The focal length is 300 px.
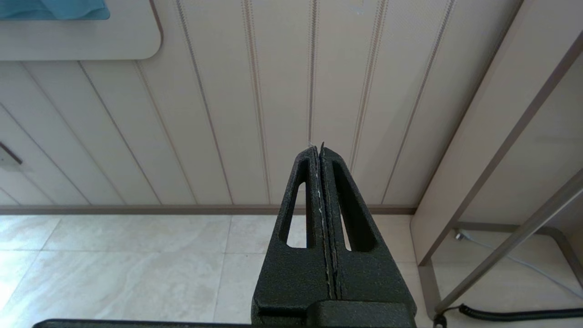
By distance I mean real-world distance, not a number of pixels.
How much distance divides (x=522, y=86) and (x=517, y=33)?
10.5 cm

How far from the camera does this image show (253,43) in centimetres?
59.6

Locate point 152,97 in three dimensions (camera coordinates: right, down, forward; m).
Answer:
(-0.321, -0.161, 0.686)

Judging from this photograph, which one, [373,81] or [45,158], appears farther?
[45,158]

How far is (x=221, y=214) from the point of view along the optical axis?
100.5 centimetres

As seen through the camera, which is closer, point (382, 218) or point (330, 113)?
point (330, 113)

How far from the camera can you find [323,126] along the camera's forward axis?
74.8 centimetres

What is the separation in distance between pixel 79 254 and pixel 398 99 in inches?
40.63

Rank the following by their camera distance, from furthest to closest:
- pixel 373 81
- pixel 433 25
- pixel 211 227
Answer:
pixel 211 227
pixel 373 81
pixel 433 25

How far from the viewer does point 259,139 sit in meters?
0.78

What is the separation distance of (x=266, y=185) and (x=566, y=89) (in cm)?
70.6

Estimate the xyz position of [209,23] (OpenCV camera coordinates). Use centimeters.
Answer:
(-15.8, -27.5, 56.6)

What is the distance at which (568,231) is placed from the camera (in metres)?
0.94

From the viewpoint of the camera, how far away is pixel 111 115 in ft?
2.36

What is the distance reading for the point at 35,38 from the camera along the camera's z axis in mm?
570

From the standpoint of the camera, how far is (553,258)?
35.51 inches

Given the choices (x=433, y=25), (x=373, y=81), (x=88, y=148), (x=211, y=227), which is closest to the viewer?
(x=433, y=25)

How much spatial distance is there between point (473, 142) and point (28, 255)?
1301 mm

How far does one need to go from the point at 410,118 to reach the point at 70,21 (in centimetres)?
73.2

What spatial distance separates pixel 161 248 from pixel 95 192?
0.905ft

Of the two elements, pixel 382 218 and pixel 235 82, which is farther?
pixel 382 218

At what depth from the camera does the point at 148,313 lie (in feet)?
2.63

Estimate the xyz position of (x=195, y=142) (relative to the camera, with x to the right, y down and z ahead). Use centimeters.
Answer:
(-25.6, -6.7, 78.9)
